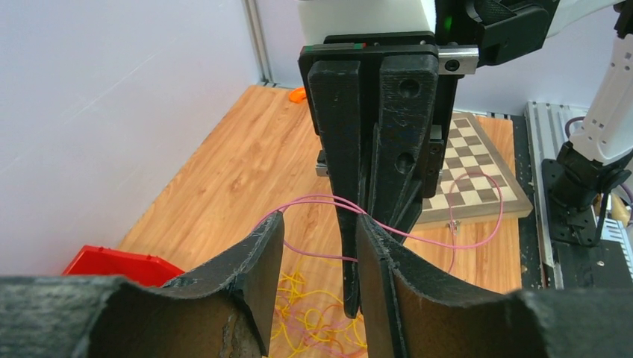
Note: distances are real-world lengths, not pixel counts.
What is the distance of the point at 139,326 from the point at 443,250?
58.0 cm

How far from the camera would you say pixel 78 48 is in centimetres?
47.7

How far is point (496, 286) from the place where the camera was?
510 mm

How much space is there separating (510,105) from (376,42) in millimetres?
843

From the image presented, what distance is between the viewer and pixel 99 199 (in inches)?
21.98

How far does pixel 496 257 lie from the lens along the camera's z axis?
1.775 feet

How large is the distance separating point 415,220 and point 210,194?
1.869 ft

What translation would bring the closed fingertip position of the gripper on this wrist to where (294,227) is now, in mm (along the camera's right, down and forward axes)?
(-51, 68, 462)

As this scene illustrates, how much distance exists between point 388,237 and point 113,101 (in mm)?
600

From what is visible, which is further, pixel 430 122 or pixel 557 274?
pixel 557 274

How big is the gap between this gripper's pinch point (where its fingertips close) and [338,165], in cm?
2.7

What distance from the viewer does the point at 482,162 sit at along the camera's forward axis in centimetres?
65.0

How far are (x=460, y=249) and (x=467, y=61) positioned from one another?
0.486 metres

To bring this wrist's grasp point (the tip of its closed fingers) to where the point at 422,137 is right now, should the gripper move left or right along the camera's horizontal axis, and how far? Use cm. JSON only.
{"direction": "right", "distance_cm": 4.4}

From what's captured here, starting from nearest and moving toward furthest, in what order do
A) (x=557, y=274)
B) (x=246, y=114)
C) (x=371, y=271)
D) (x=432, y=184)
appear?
(x=371, y=271) < (x=432, y=184) < (x=557, y=274) < (x=246, y=114)

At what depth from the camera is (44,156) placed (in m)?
0.461

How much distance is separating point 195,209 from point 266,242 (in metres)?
0.603

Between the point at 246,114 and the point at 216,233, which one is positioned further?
the point at 246,114

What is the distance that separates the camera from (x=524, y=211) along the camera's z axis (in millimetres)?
575

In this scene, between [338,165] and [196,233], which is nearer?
[338,165]

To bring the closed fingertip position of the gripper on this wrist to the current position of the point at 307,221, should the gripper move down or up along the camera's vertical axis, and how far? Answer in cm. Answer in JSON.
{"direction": "down", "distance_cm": 5.8}

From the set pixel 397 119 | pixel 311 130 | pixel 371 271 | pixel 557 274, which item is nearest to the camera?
pixel 371 271

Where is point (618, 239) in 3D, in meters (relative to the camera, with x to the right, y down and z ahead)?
(0.502, 0.097, 0.541)

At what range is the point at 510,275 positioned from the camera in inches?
20.42

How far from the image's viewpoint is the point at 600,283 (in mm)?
492

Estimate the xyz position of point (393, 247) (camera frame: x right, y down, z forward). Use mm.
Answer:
(22, 21, 101)

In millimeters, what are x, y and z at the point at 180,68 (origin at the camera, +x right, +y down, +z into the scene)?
(-300, -240, 676)
